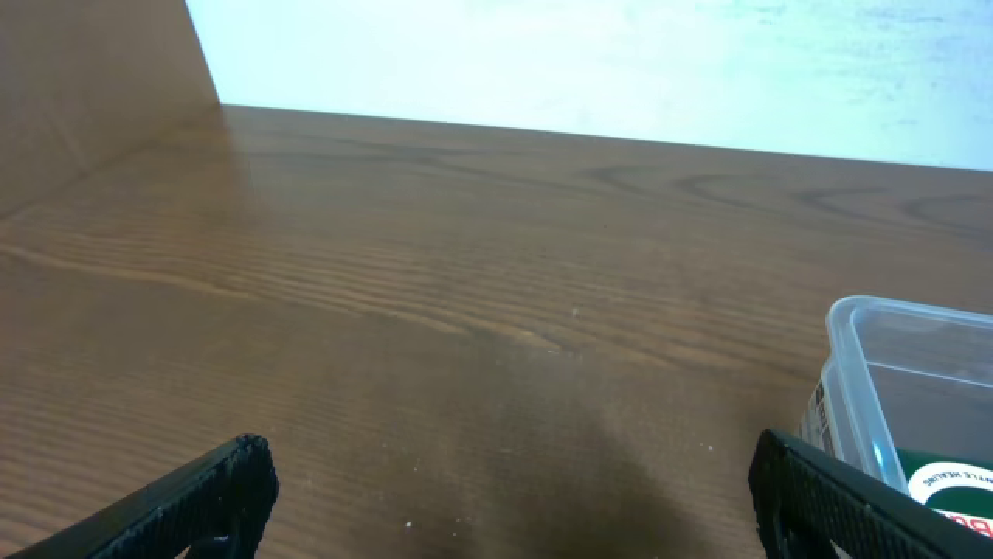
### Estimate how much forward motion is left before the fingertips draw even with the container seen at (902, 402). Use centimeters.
11.8

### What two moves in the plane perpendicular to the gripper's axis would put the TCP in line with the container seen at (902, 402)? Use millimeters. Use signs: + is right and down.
193, 85

